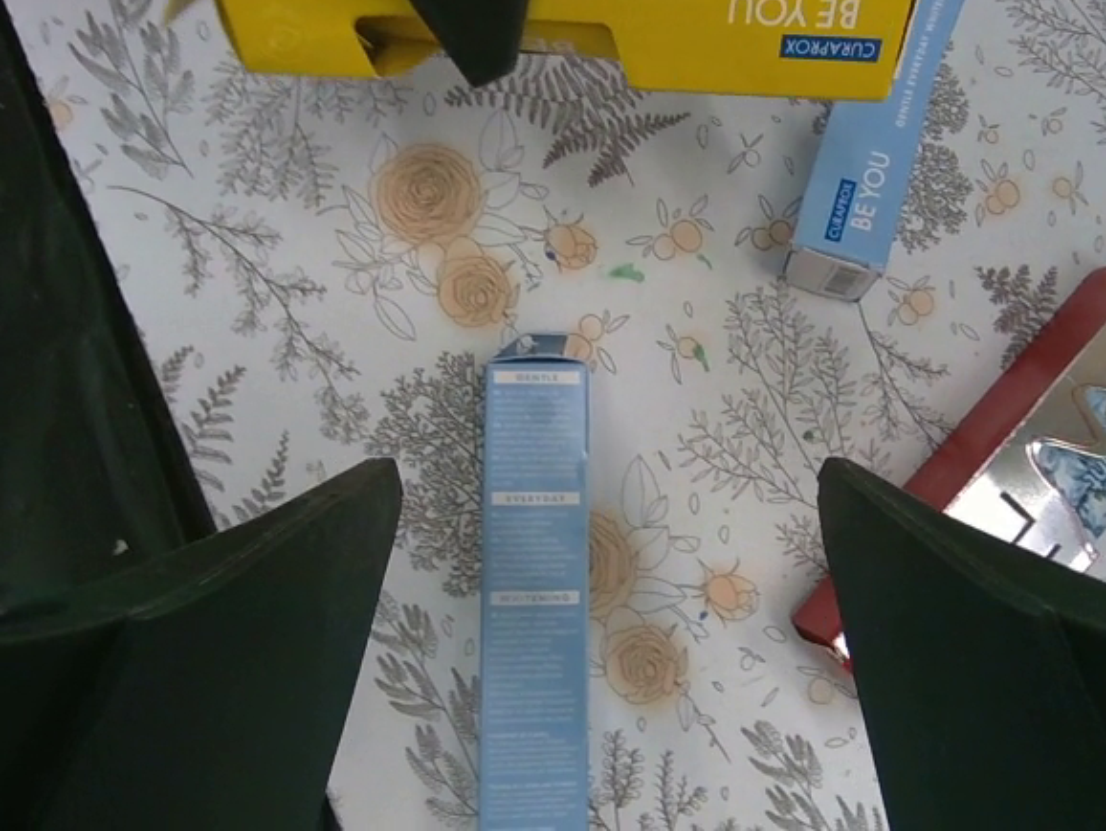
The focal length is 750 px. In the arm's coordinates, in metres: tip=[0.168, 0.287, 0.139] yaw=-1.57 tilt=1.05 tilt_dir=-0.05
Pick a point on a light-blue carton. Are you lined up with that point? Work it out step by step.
Light-blue carton: at (536, 621)
Where the gripper would land if lowered straight down: (587, 491)
Gap right in the picture ≈ -0.015 m
Gap up in the picture ≈ -0.039 m
Picture right, in the arm's axes = (cos(yaw), sin(yaw)) = (cos(-1.57), sin(-1.57)) = (0.001, -1.000)
Picture up, in the arm's axes = (-sin(yaw), cos(yaw)) = (1.000, 0.001)
Move = gap right · picture right + gap up · picture up = -0.015 · (0.001, -1.000) + (-0.039) · (1.000, 0.001) = (-0.039, 0.015) m
Goal = tip + move = (0.168, 0.287) + (-0.039, 0.015) = (0.129, 0.302) m
Length of the move = √((-0.039)² + 0.015²) = 0.042 m
Lined up (within 0.02 m)? 0.042 ≥ 0.02, so no
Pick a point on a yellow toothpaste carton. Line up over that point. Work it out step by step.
Yellow toothpaste carton: at (575, 4)
Where the gripper would land if lowered straight down: (587, 491)
Gap right in the picture ≈ -0.007 m
Gap up in the picture ≈ 0.109 m
Picture right, in the arm's axes = (cos(yaw), sin(yaw)) = (cos(-1.57), sin(-1.57)) = (0.001, -1.000)
Picture up, in the arm's axes = (-sin(yaw), cos(yaw)) = (1.000, 0.001)
Move = gap right · picture right + gap up · picture up = -0.007 · (0.001, -1.000) + 0.109 · (1.000, 0.001) = (0.109, 0.007) m
Goal = tip + move = (0.168, 0.287) + (0.109, 0.007) = (0.277, 0.294) m
Length of the move = √(0.109² + 0.007²) = 0.109 m
Already lined up (within 0.02 m)? 0.109 ≥ 0.02, so no
